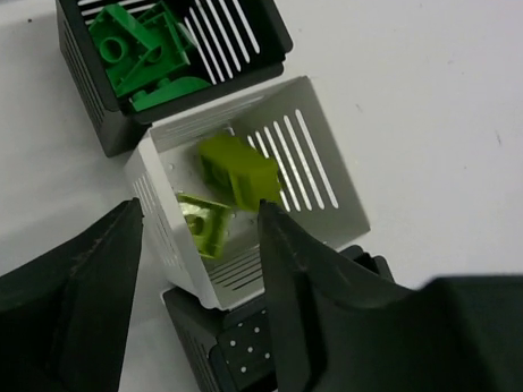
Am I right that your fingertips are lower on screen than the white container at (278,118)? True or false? true
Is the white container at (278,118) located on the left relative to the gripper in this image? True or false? false
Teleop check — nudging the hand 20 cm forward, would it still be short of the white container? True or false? false
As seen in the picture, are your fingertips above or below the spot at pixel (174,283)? above
